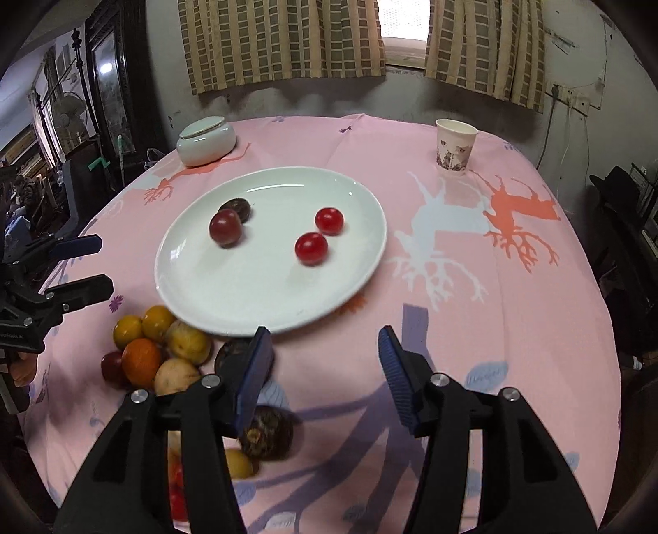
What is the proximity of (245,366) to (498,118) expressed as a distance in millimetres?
1158

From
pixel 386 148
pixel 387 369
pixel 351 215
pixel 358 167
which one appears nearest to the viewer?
pixel 387 369

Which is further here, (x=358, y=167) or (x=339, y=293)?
(x=358, y=167)

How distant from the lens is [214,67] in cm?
76.4

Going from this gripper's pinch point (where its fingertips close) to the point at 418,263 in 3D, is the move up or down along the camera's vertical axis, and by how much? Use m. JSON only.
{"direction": "up", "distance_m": 0.042}

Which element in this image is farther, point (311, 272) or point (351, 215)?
point (351, 215)

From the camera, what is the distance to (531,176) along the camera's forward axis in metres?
0.350

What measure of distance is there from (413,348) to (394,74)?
1.014 m

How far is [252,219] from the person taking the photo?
310 millimetres

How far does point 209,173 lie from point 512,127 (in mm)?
1108

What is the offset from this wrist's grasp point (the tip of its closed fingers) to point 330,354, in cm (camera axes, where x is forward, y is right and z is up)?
(6.7, 0.3, -3.3)

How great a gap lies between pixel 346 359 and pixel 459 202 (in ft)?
0.861

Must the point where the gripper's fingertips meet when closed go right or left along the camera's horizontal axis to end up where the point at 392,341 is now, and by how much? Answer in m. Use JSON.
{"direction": "right", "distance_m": 0.028}

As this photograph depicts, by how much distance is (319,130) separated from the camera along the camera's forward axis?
1.661 feet

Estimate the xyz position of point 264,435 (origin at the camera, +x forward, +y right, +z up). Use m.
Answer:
(0.136, -0.040, -0.110)

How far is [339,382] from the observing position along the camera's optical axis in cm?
18.1

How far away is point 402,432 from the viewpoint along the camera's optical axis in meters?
0.148

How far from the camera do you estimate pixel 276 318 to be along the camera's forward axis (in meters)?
0.212

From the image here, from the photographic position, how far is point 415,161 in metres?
0.391

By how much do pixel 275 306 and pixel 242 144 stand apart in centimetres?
43.7

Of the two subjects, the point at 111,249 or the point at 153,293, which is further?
the point at 111,249

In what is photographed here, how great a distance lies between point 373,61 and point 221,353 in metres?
1.020

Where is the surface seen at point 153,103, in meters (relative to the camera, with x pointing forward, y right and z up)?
(0.990, -1.023, 0.979)

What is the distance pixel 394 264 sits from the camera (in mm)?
251

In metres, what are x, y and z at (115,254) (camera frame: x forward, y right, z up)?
(0.300, -0.337, 0.022)

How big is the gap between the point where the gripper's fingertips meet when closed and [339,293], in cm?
8.7

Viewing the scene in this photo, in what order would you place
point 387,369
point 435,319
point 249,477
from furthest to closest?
1. point 435,319
2. point 249,477
3. point 387,369
